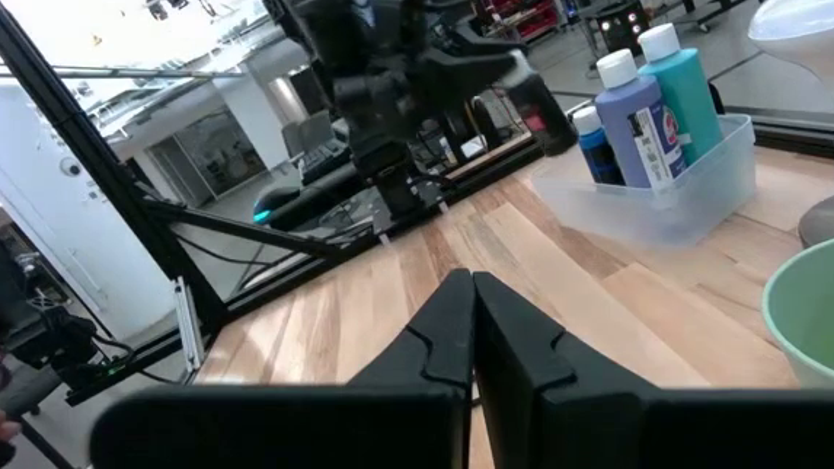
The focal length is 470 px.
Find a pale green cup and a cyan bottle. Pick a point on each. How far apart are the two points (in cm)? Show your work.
Pale green cup: at (830, 287), depth ~ 18.0 cm
Cyan bottle: at (676, 67), depth ~ 37.6 cm
Difference in the image plane ~ 15.1 cm
Depth difference = 37.6 - 18.0 = 19.6 cm
Straight-line distance = sqrt(difference in the image plane**2 + depth difference**2) = sqrt(15.1**2 + 19.6**2) = 24.7 cm
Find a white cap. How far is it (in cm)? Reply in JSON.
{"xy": [617, 67], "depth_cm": 36.7}
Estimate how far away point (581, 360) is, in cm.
6.4
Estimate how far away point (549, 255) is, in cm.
48.6
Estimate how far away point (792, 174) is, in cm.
41.2
